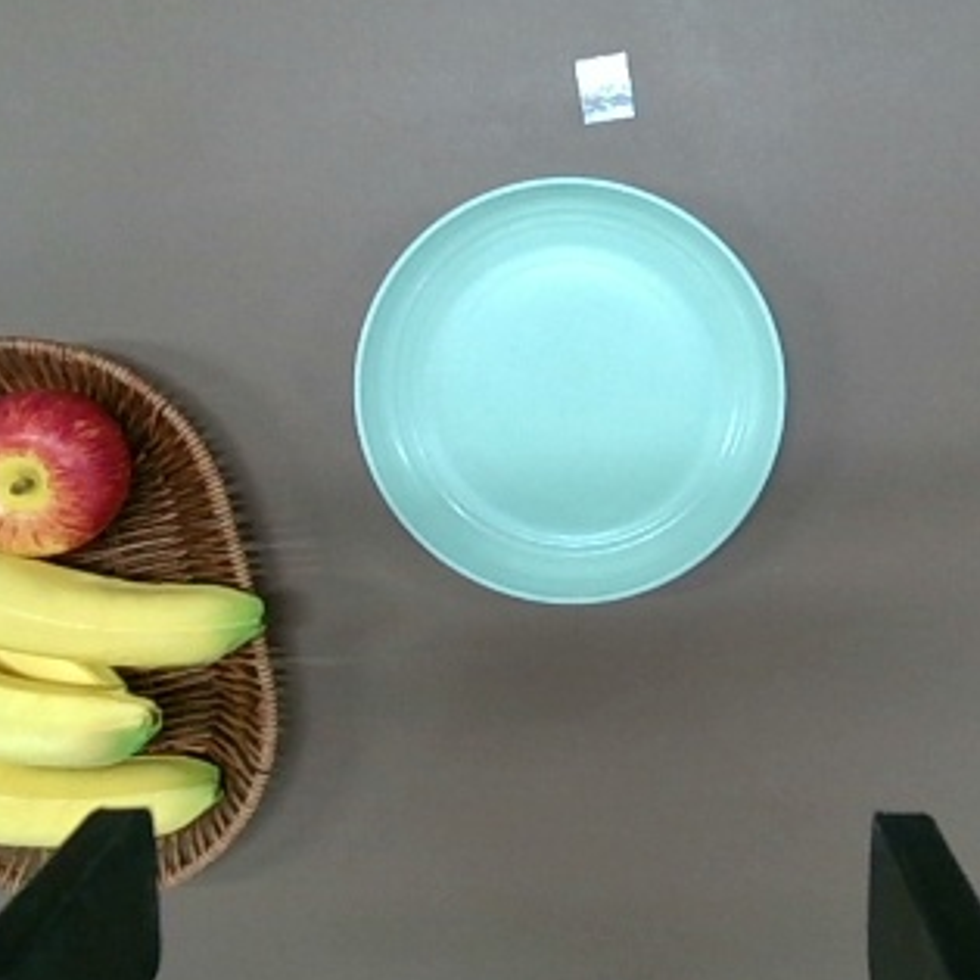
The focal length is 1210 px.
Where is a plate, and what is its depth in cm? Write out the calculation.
Position in the image: (567, 350)
Edge pixels: (356, 390), (782, 390)
Apparent size = 782 - 356 = 426 px
Actual size ≈ 19.7 cm
Depth = focal length · actual size / apparent size = 1210 · 19.7 / 426 = 56.0 cm
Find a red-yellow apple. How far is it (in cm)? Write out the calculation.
Position in the image: (42, 462)
Edge pixels: (40, 390), (40, 555)
Apparent size = 555 - 390 = 165 px
Actual size ≈ 7.3 cm
Depth = focal length · actual size / apparent size = 1210 · 7.3 / 165 = 53.5 cm
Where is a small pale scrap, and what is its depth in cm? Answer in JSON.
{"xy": [602, 73], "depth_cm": 56.0}
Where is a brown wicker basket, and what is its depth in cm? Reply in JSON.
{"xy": [182, 530], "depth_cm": 58.7}
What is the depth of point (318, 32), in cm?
56.4
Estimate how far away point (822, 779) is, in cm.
59.8
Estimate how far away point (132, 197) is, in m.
0.578
